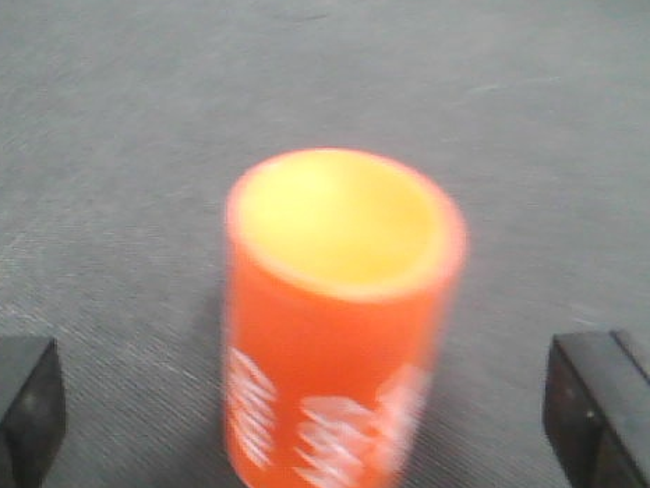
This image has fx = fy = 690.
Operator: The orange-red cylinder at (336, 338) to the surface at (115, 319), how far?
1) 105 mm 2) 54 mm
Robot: 1)
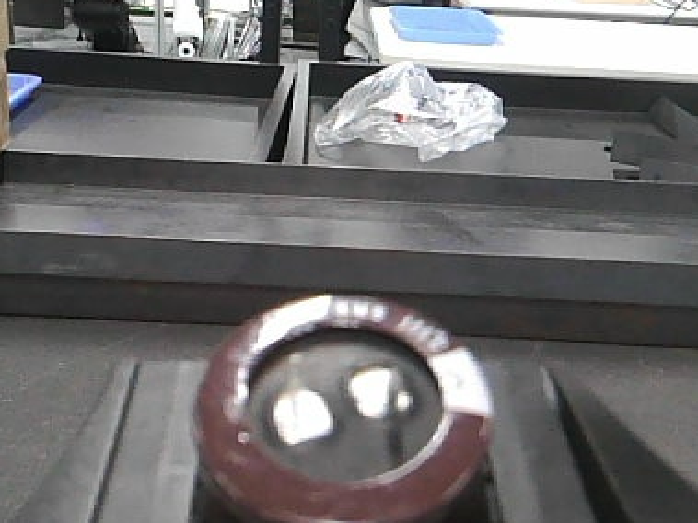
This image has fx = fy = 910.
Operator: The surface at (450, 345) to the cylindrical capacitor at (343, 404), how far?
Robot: 14 mm
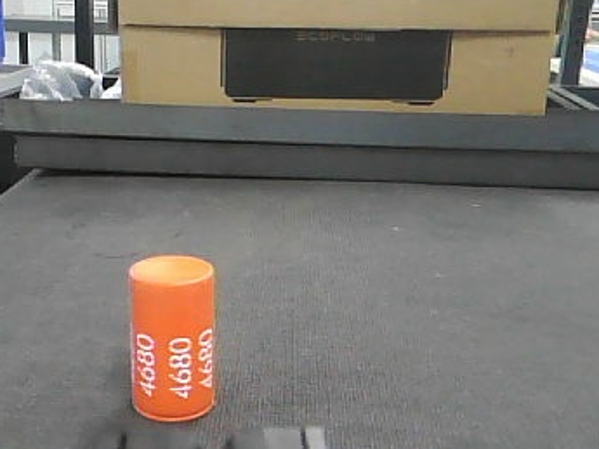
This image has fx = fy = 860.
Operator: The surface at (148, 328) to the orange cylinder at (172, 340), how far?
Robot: 14 mm
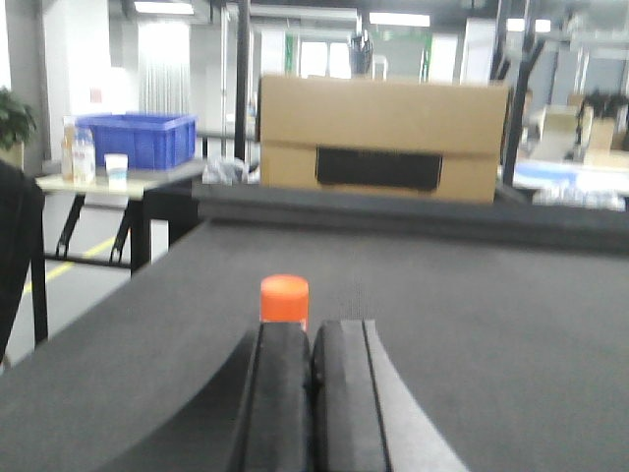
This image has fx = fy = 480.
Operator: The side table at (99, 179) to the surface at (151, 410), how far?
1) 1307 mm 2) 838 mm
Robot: 1)
